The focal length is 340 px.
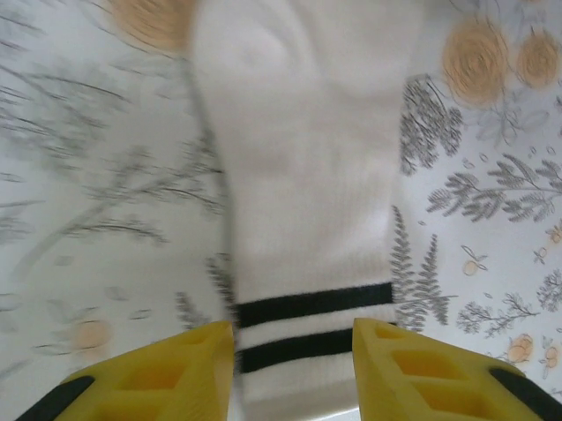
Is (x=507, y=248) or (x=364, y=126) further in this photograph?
(x=507, y=248)

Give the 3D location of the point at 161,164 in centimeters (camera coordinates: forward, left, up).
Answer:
(13.2, 4.6, 1.8)

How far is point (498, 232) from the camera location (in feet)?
0.601

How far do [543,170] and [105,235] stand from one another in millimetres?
223

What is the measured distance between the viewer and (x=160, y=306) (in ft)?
0.450

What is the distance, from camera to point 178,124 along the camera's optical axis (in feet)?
0.434

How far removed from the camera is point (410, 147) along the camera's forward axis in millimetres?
163

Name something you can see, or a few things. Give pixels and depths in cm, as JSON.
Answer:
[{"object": "striped cuff", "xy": [309, 315], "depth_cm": 14.8}]

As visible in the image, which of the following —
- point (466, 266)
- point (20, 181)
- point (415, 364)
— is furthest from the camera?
point (466, 266)

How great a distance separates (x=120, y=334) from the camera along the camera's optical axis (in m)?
0.134

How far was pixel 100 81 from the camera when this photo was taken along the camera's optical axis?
12.3 centimetres

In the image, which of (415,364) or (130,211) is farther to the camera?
(130,211)

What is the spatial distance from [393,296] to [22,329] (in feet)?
0.492

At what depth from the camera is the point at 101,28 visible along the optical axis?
122 mm

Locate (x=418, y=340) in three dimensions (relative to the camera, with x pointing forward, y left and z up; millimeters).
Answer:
(77, -31, -30)

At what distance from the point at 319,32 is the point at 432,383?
13.6 cm

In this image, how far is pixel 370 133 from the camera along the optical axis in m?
0.156

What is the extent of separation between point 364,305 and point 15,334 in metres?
0.137
